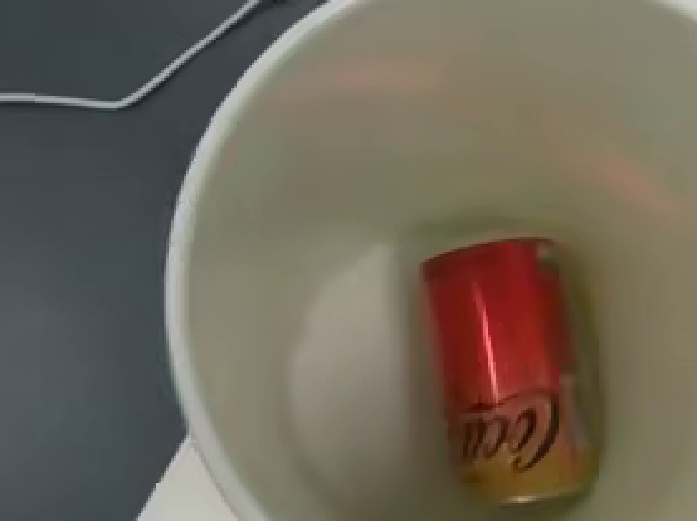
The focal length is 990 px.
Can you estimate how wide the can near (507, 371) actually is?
5.9 cm

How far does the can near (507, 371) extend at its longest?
11.5 cm

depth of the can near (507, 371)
42.9 cm

